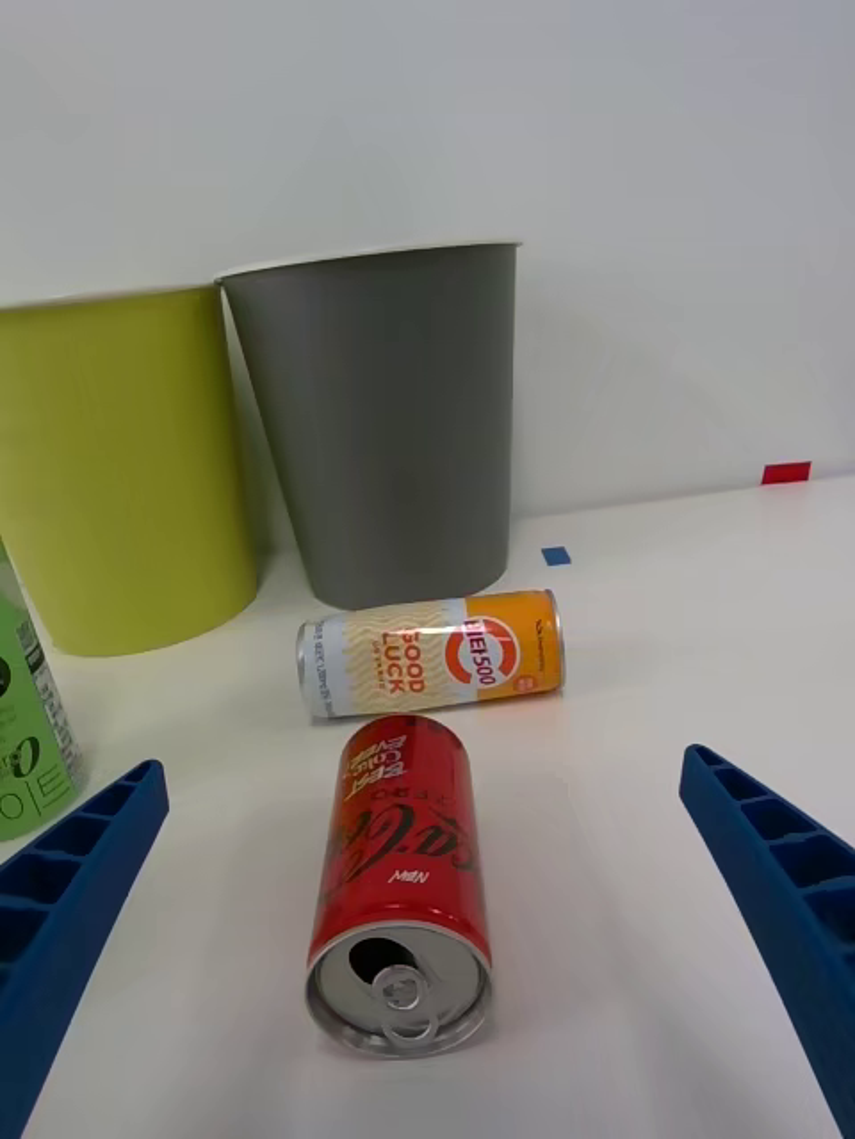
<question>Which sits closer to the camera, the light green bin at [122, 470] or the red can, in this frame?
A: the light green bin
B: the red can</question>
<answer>B</answer>
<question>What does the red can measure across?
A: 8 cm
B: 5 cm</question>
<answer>B</answer>
